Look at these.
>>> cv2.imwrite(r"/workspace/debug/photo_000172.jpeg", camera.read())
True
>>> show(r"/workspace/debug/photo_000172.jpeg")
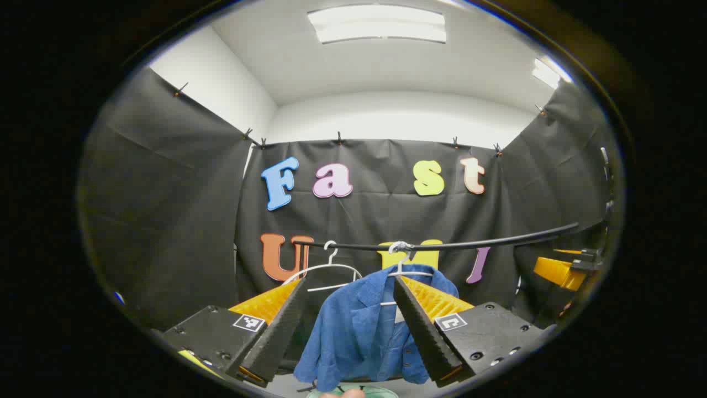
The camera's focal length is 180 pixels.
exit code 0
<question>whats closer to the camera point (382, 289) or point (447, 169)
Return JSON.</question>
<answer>{"estimate": "point (382, 289)"}</answer>
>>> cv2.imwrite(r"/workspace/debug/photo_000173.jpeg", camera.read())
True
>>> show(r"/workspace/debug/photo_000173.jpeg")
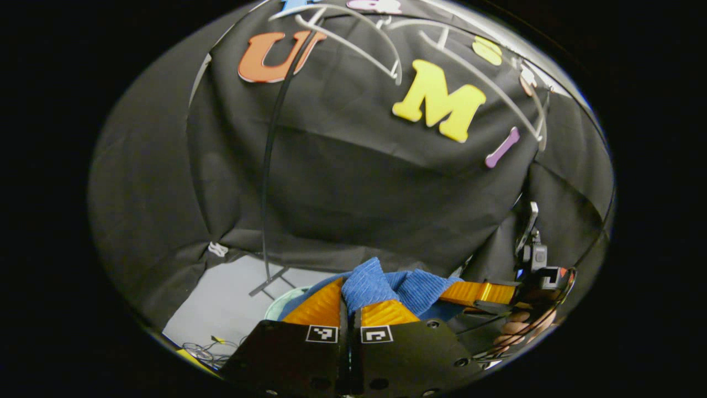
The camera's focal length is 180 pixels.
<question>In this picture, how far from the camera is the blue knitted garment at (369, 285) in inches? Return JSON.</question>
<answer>{"estimate_in": 4.3}</answer>
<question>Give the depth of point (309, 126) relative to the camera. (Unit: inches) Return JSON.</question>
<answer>{"estimate_in": 20.7}</answer>
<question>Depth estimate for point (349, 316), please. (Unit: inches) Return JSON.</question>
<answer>{"estimate_in": 3.3}</answer>
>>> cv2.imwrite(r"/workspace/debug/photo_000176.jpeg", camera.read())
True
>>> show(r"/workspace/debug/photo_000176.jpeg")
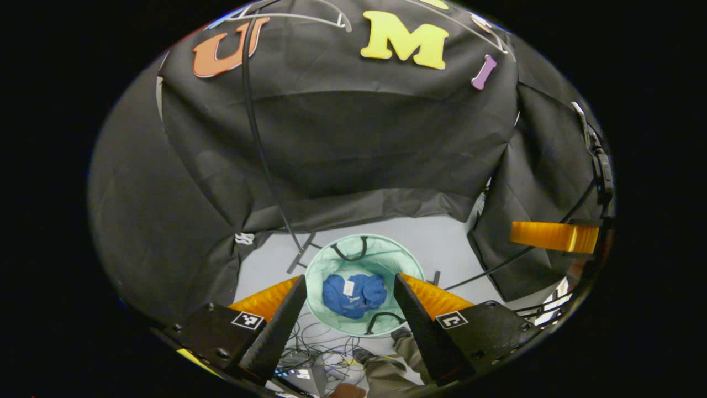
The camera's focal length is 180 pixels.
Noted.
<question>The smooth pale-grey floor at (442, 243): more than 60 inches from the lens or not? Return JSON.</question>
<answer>{"estimate": false}</answer>
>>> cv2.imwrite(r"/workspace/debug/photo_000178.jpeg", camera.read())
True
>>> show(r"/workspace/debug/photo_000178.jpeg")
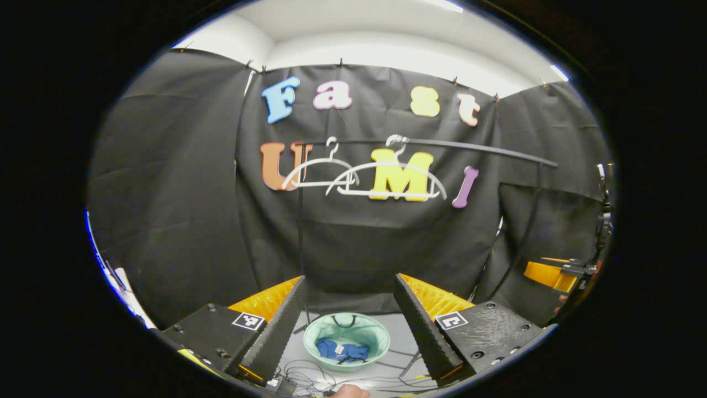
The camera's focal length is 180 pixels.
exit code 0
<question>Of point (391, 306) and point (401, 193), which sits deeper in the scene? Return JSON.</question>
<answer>{"estimate": "point (391, 306)"}</answer>
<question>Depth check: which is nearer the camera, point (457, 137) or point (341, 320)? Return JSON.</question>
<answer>{"estimate": "point (341, 320)"}</answer>
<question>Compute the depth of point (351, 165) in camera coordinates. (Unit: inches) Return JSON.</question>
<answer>{"estimate_in": 33.9}</answer>
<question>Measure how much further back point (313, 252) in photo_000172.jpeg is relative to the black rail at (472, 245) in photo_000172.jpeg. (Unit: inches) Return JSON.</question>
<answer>{"estimate_in": 20.1}</answer>
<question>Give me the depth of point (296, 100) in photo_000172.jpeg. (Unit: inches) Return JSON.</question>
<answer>{"estimate_in": 74.1}</answer>
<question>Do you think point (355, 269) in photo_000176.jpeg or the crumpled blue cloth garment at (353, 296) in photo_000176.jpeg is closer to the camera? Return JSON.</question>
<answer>{"estimate": "crumpled blue cloth garment at (353, 296) in photo_000176.jpeg"}</answer>
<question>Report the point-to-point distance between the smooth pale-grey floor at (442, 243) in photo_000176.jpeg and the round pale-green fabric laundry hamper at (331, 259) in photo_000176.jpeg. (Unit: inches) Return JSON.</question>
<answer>{"estimate_in": 33.2}</answer>
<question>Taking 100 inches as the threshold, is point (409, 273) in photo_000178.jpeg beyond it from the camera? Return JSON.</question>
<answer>{"estimate": false}</answer>
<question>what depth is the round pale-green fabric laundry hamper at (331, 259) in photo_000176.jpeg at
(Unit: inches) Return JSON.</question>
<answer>{"estimate_in": 21.0}</answer>
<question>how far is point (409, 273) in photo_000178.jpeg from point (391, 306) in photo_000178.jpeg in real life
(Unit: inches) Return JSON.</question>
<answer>{"estimate_in": 16.6}</answer>
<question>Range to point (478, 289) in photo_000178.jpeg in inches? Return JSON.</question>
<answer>{"estimate_in": 34.8}</answer>
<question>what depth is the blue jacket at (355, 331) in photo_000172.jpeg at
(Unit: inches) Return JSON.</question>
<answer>{"estimate_in": 11.9}</answer>
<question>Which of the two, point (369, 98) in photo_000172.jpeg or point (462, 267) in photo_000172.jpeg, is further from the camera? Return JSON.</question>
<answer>{"estimate": "point (369, 98) in photo_000172.jpeg"}</answer>
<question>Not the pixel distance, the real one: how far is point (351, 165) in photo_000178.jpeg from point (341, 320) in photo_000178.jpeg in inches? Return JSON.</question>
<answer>{"estimate_in": 33.8}</answer>
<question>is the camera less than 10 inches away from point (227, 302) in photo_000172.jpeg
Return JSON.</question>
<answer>{"estimate": false}</answer>
